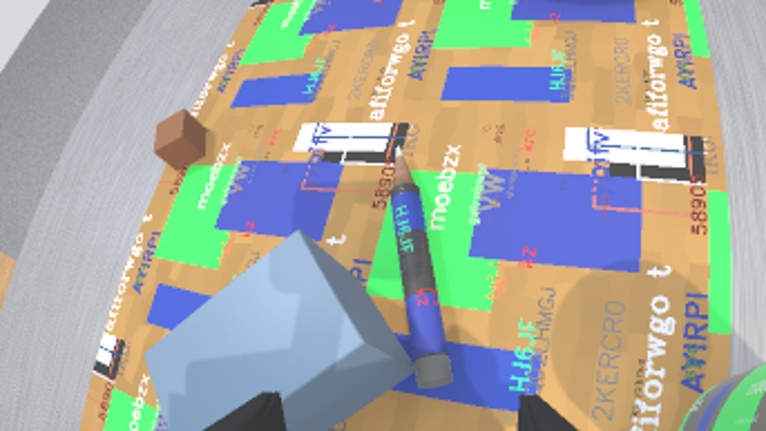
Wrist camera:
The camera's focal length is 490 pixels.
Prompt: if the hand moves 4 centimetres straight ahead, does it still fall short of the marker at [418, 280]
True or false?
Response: True

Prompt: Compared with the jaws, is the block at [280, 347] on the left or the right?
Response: I'd say left.

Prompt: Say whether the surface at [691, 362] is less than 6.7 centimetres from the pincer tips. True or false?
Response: False

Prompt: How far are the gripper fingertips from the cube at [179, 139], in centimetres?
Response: 25.1 centimetres from the fingertips.

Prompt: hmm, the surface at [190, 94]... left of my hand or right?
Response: left

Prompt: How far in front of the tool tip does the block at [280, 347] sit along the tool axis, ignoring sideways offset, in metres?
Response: 0.048 metres from the fingertips.

